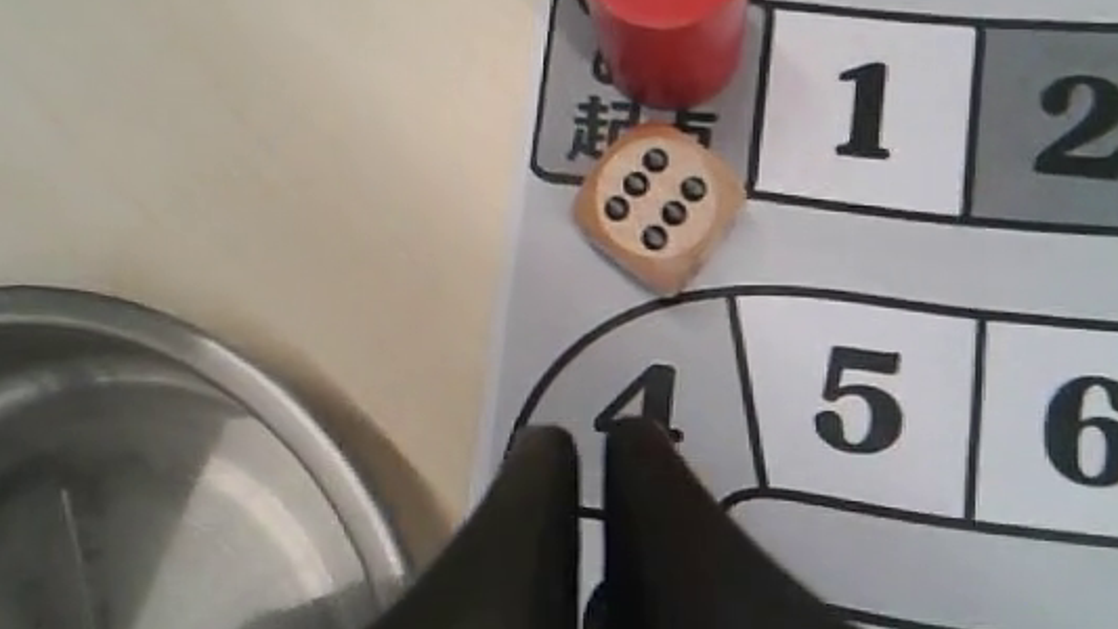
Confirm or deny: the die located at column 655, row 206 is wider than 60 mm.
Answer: Nope
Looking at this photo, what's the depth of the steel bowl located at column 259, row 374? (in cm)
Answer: 20.5 cm
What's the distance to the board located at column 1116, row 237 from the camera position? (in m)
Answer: 0.230 m
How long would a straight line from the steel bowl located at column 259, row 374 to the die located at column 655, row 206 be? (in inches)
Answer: 3.4 in
